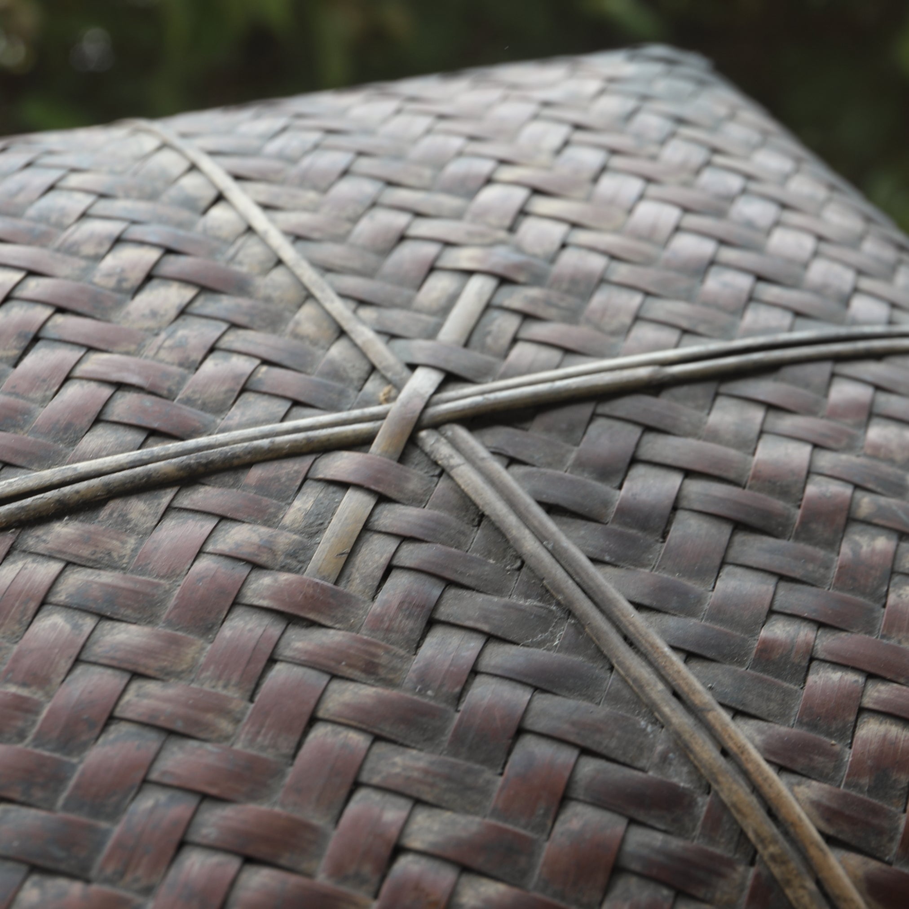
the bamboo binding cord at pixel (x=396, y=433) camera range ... 0.277 metres
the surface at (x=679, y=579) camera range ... 0.269 metres
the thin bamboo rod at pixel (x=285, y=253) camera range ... 0.301 metres
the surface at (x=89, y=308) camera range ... 0.288 metres
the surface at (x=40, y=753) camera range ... 0.241 metres
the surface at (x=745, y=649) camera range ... 0.263 metres
